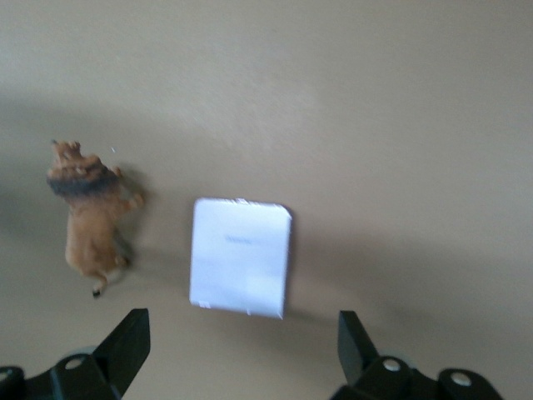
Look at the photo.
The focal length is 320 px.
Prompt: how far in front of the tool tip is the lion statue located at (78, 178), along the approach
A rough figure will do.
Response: 0.04m

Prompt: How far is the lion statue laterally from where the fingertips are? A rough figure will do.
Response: 0.10m left

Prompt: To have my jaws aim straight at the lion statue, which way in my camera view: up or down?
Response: up

